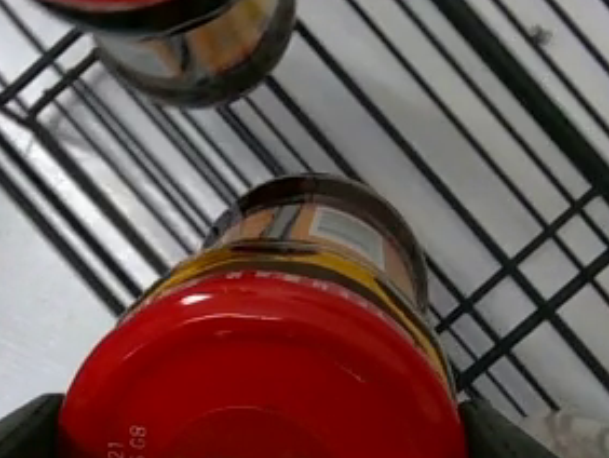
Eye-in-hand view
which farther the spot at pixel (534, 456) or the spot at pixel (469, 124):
spot at pixel (469, 124)
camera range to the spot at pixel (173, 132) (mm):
431
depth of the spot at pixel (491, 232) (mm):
429
